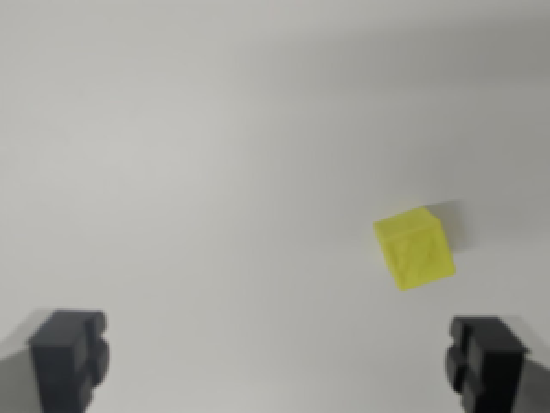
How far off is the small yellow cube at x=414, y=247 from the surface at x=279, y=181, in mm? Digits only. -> 145
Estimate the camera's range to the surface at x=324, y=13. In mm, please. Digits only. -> 399
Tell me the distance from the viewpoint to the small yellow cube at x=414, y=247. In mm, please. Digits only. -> 402
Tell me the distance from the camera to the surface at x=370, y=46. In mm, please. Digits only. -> 404
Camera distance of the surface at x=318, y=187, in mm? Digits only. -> 440
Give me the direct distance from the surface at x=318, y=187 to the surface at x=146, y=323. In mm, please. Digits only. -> 246
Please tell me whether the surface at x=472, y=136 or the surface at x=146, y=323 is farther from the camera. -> surface at x=146, y=323
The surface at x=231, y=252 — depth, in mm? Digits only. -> 461
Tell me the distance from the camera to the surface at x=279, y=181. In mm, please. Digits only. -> 440
